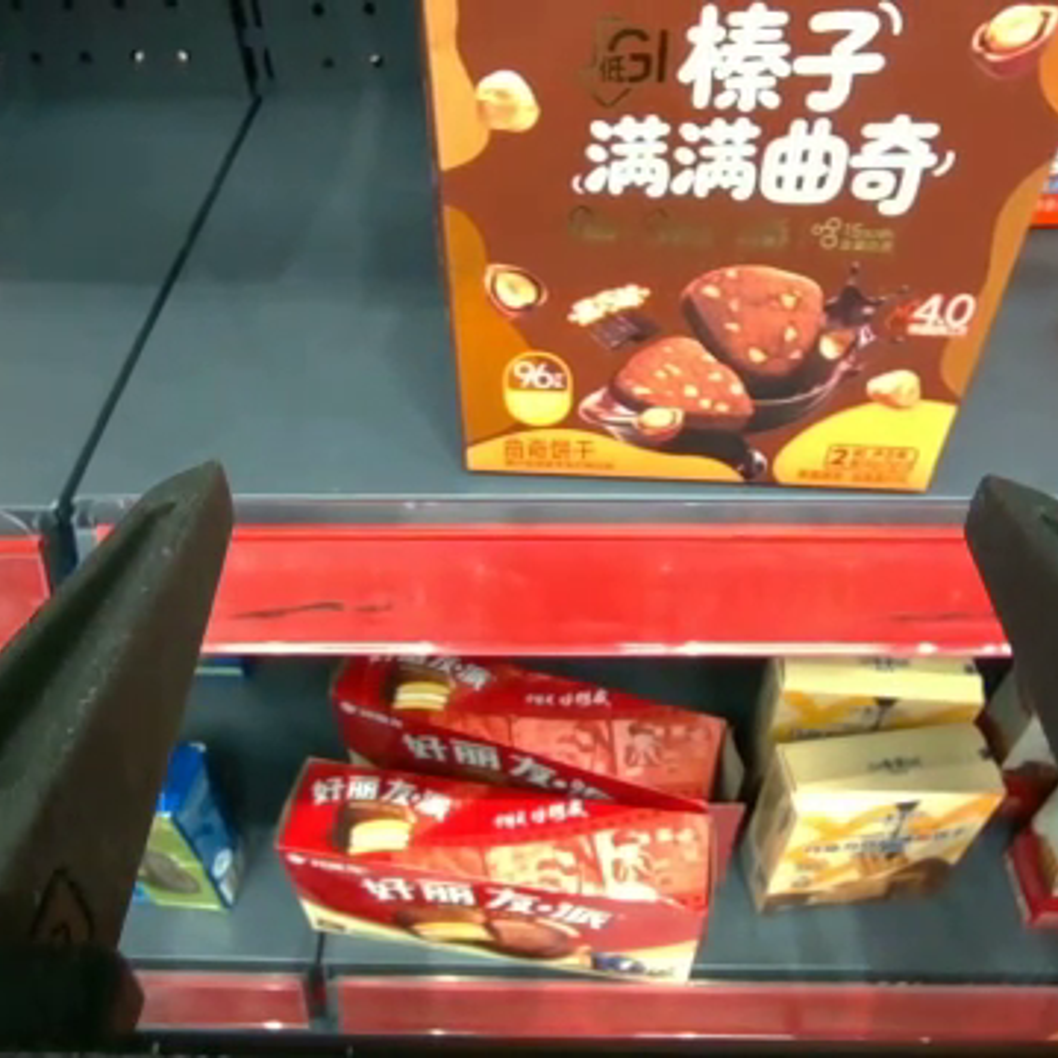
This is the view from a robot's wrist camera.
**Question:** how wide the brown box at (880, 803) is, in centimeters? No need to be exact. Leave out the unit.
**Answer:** 14

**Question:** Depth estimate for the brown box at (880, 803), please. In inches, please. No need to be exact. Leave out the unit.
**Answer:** 21

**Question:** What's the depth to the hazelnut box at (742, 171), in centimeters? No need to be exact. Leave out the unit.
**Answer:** 21

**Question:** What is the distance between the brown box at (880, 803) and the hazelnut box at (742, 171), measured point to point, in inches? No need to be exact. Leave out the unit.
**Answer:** 16

